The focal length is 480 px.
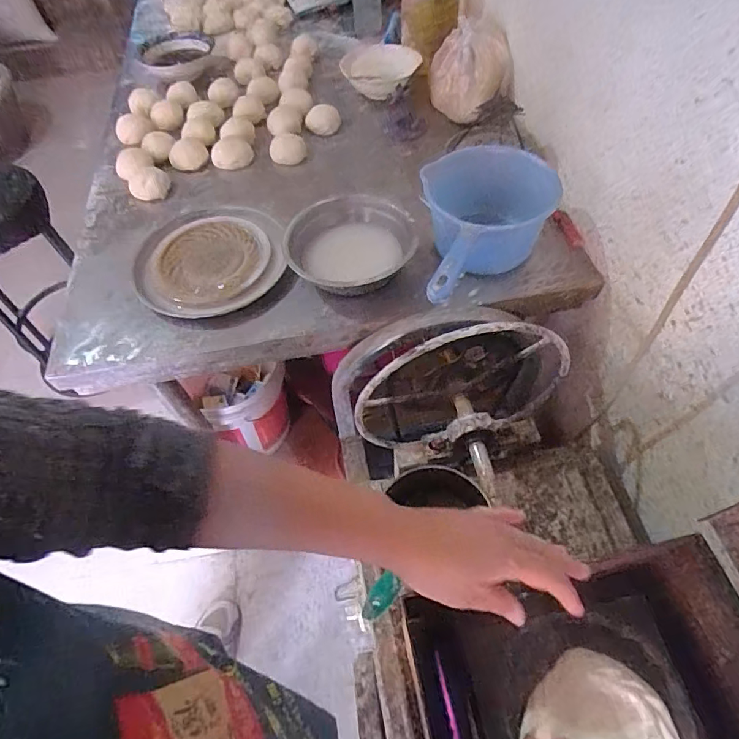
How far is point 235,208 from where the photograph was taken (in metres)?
0.796

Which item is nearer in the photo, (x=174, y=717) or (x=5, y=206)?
(x=174, y=717)

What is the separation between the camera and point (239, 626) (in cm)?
115.7

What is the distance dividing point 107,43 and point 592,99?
7.012 ft

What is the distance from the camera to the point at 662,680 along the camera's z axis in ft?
1.413

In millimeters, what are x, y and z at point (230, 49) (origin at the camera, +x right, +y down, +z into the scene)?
(-325, -747, 1122)

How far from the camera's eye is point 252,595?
1.205 m

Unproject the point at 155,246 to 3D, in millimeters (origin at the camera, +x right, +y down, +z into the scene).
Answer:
(-341, -196, 764)

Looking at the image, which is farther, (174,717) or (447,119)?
(447,119)

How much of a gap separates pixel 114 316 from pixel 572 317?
2.287 ft

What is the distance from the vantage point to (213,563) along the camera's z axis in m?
1.233

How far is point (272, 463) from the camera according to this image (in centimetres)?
35.7

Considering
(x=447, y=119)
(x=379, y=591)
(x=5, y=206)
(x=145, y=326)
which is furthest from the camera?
(x=5, y=206)

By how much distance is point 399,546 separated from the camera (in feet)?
1.135

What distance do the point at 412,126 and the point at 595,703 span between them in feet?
2.994

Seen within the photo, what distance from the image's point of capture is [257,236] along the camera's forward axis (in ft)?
2.523

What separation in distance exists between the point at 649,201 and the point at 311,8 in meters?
1.029

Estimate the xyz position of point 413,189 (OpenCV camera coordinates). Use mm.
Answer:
(79, -323, 862)

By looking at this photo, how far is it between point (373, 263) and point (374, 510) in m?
0.472

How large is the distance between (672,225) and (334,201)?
44.9cm

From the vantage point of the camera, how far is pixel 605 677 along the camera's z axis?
0.419 meters

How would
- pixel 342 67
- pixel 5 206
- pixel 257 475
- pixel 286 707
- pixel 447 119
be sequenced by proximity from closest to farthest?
1. pixel 257 475
2. pixel 286 707
3. pixel 447 119
4. pixel 342 67
5. pixel 5 206

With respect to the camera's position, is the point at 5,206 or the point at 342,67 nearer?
the point at 342,67
